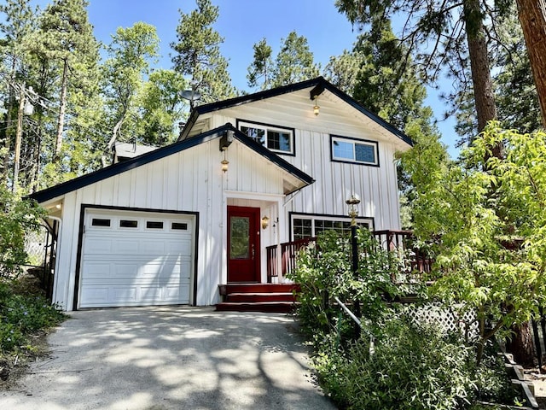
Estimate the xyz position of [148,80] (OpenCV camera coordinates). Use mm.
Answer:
(-9337, -9273, 26953)

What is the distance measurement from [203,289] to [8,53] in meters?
21.7

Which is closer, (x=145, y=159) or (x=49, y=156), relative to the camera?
(x=145, y=159)

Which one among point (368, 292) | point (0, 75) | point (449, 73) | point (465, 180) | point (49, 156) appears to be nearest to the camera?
point (465, 180)

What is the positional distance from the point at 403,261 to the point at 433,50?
22.3 ft

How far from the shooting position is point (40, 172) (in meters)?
24.1

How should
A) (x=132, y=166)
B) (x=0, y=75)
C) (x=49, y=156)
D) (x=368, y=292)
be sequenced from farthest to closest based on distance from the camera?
(x=49, y=156) > (x=0, y=75) > (x=132, y=166) > (x=368, y=292)

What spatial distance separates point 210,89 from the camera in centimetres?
2533

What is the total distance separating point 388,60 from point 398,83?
47.0 inches

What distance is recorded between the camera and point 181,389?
3.56 meters

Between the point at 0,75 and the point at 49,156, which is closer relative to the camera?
the point at 0,75

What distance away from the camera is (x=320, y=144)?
35.5 ft

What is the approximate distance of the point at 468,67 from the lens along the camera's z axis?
1002 cm

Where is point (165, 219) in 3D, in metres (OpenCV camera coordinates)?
(-2.46, 0.32, 8.27)

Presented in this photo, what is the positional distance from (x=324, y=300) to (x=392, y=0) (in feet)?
24.3

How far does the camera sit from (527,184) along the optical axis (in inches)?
149

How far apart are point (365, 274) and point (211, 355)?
2.35 meters

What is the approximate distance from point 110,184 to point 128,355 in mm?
4444

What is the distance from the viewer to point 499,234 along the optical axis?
14.4 ft

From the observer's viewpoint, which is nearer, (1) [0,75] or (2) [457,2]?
(2) [457,2]

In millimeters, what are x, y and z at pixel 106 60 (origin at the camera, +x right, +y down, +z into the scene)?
(-12200, -10578, 26391)

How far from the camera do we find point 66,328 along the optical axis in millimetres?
5312

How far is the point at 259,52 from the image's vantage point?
26.4m
